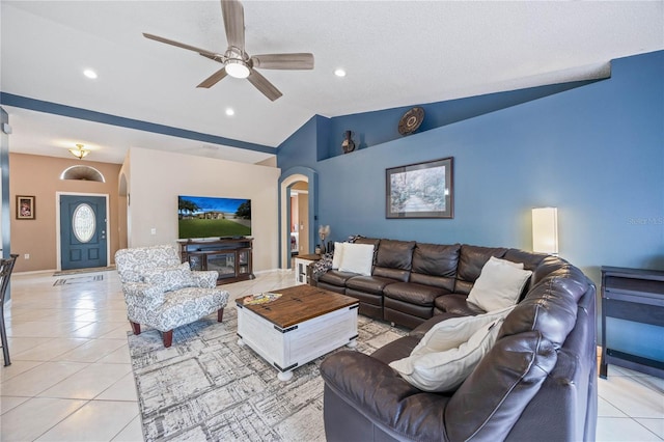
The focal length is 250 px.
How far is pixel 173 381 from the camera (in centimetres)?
206

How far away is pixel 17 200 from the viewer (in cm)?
603

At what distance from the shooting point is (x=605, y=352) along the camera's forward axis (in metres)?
2.11

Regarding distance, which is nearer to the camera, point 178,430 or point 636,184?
point 178,430

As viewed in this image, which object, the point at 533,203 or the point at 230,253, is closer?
the point at 533,203

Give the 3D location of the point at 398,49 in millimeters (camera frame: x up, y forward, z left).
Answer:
(1919, 2836, -748)

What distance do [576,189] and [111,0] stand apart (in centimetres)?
515

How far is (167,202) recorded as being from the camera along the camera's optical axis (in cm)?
509

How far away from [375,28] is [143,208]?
4910mm

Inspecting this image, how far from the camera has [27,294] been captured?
444cm

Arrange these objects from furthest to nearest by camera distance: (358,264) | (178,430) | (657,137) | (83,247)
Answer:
(83,247), (358,264), (657,137), (178,430)

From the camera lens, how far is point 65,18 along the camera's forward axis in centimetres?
287

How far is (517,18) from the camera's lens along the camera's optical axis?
7.03 feet

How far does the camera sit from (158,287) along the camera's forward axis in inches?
104

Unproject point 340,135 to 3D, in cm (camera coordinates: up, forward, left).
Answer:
(187, 553, -19)

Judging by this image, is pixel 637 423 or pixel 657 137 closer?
pixel 637 423

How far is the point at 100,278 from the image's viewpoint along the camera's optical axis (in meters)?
5.61

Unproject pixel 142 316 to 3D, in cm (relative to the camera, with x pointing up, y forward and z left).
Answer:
(-102, 271, 202)

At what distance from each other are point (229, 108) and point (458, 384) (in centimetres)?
532

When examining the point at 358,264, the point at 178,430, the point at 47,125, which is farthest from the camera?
the point at 47,125

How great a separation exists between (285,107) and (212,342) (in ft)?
13.9

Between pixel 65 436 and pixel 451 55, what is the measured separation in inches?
176

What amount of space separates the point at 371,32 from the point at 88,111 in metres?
4.89
